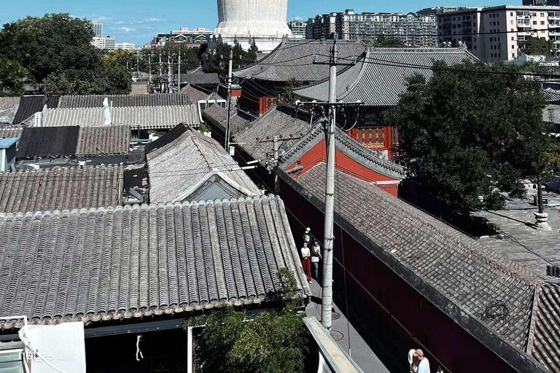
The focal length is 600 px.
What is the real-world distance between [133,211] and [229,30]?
216 ft

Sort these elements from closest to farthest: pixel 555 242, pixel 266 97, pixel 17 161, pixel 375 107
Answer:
pixel 17 161
pixel 555 242
pixel 375 107
pixel 266 97

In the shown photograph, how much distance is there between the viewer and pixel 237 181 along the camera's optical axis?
14406 millimetres

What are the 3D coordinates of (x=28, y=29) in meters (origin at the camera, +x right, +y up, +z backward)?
(-20.56, 12.86, -49.16)

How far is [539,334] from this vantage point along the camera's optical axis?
7.97 meters

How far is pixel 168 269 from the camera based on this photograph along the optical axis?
8.20 metres

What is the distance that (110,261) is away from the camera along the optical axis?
830cm

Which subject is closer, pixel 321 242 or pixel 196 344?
pixel 196 344

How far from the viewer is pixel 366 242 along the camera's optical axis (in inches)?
454

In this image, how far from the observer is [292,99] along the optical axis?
34.5 metres

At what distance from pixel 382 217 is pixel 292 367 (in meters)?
6.96

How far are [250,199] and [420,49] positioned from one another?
78.3 feet

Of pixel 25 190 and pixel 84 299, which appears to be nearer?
pixel 84 299

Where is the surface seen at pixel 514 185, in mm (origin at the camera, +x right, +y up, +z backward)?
(7787, 36, -19953)

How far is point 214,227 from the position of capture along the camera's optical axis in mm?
8992

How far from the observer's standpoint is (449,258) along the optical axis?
1084cm

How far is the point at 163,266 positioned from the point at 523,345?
16.1ft

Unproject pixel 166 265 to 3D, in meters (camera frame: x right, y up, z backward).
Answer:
(-1.56, -1.09, -8.27)

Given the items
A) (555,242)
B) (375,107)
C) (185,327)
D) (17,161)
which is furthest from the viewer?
(375,107)

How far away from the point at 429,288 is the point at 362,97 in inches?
779

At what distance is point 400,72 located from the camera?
3000cm

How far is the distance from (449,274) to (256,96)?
99.4ft

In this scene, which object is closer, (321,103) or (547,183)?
(321,103)
